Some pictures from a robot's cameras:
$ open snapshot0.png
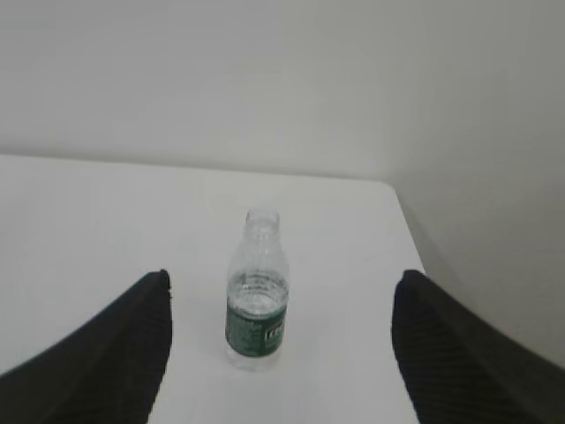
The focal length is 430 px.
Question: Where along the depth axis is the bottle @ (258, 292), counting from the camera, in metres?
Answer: about 0.396 meters

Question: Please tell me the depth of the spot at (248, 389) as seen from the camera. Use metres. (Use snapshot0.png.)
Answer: about 0.429 meters

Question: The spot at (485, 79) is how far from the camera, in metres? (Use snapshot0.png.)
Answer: about 0.656 meters

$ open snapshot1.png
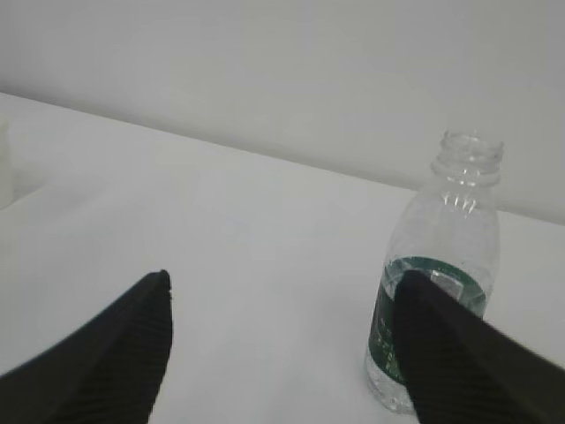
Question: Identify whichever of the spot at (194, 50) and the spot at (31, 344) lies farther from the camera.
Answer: the spot at (194, 50)

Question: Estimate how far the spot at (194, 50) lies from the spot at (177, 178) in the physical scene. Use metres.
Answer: about 0.182 meters

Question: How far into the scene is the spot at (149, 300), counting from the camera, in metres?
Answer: about 0.100 meters

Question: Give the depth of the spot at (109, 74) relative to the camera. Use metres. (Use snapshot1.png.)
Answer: about 0.667 meters

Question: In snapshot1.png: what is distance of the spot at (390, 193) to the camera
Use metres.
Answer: about 0.528 meters

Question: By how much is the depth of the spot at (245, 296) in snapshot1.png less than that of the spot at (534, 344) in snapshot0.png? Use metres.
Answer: 0.662 meters

